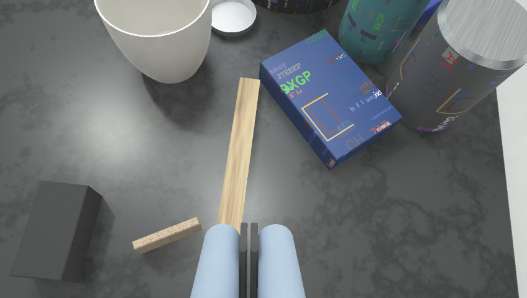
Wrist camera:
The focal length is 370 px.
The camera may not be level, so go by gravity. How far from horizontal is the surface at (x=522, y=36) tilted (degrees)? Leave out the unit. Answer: 0
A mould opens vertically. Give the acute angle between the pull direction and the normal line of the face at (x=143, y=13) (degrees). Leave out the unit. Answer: 76
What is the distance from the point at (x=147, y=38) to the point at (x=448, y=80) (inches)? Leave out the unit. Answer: 8.9
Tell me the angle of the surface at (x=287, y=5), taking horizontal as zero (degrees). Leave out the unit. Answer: 89
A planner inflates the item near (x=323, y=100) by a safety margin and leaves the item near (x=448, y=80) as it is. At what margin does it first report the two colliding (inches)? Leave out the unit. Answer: 0.4
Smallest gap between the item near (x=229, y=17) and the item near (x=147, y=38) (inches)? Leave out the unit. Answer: 0.7
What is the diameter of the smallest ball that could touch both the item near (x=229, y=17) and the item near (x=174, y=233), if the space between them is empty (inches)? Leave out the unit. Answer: 7.5
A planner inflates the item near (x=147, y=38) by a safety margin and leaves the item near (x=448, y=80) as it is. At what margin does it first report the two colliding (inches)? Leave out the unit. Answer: 6.7
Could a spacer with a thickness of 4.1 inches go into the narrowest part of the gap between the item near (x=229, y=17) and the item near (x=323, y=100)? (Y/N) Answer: N
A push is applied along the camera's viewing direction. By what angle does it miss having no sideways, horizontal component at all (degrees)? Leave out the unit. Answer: 23
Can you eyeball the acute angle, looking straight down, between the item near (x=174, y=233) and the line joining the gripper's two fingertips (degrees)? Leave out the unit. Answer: 23
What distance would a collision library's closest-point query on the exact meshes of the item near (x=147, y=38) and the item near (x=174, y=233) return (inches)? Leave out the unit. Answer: 5.0
